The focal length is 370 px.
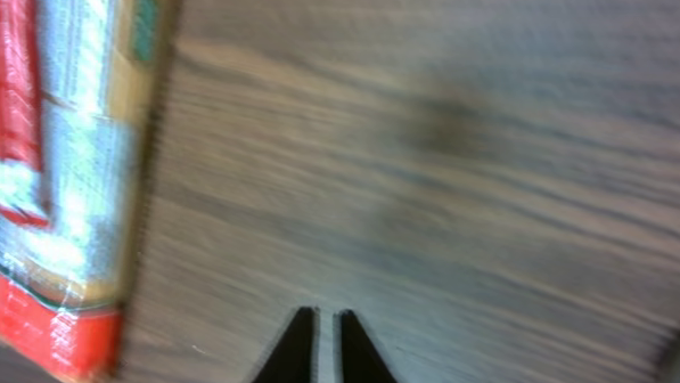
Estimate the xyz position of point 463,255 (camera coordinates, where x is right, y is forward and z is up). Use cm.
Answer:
(5.1, 15.4, -2.7)

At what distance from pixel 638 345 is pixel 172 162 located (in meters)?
0.215

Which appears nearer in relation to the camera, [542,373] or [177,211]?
[542,373]

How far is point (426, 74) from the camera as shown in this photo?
14.6 centimetres

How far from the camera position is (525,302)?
151 millimetres

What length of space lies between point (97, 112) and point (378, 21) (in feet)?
0.413

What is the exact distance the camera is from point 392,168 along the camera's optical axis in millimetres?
156

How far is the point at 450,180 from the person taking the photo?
0.494ft

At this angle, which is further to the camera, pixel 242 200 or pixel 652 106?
pixel 242 200

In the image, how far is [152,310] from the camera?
204mm

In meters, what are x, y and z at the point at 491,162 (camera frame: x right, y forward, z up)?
(0.059, 0.145, 0.011)

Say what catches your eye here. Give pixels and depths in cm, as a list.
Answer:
- packet (60,159): 16.1 cm

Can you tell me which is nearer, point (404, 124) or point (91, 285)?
point (404, 124)

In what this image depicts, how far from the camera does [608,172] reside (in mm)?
136

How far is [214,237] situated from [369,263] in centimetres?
7.9

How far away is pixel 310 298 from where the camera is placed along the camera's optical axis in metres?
0.177

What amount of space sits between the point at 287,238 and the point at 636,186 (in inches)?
5.47

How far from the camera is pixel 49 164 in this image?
16.3 centimetres
